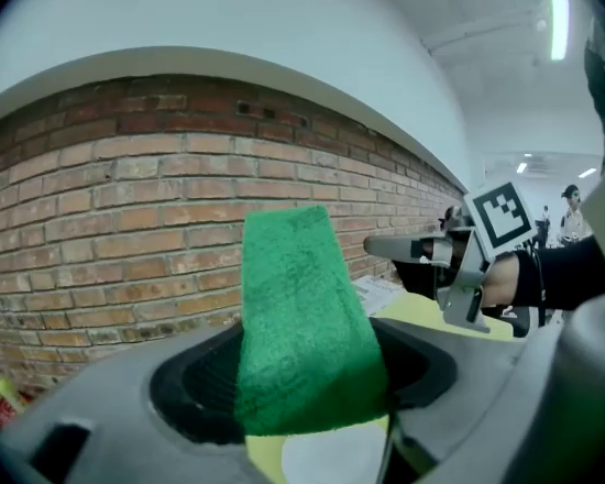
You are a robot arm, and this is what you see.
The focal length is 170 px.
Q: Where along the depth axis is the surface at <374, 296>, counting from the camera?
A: Roughly 540 millimeters
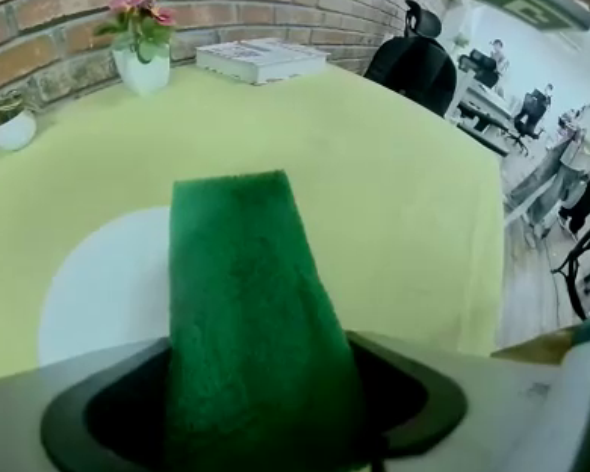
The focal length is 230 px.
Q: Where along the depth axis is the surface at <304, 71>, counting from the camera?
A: Roughly 408 millimeters
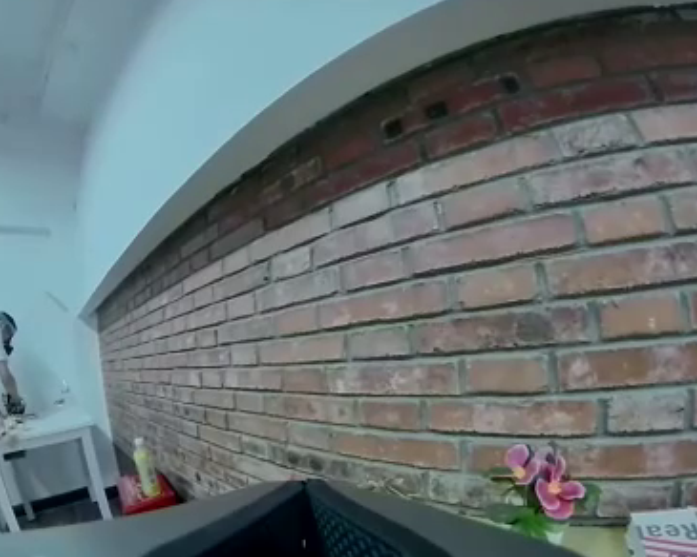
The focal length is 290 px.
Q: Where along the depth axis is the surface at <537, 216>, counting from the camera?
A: Roughly 357 millimeters
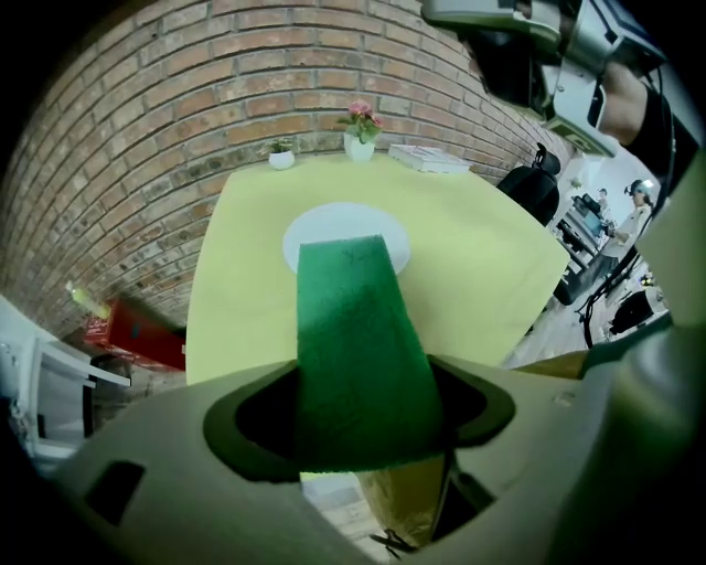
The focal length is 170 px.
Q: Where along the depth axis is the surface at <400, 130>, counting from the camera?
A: Roughly 438 millimeters
